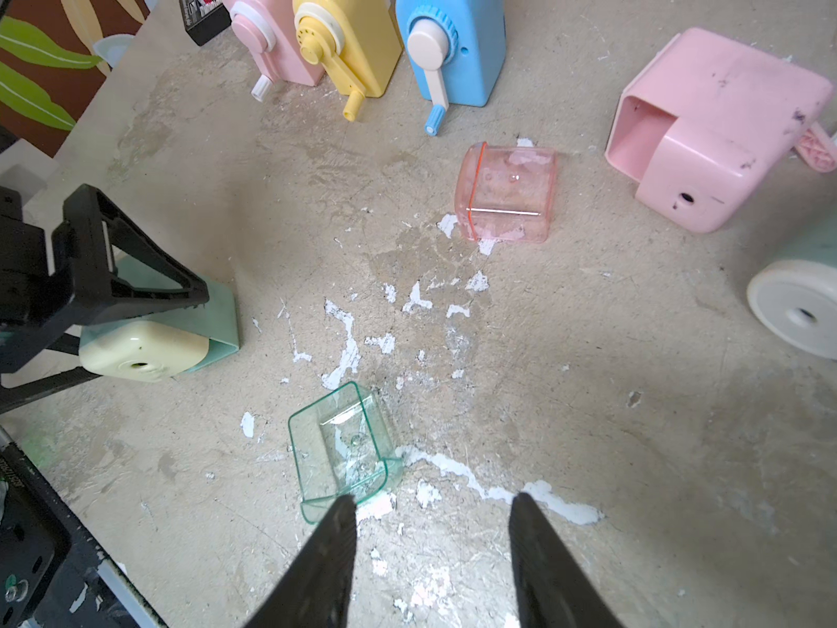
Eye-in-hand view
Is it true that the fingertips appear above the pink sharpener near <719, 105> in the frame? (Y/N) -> N.
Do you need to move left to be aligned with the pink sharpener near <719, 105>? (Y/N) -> N.
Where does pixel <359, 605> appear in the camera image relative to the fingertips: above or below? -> Below.
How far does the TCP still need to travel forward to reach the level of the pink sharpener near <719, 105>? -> 132 mm.
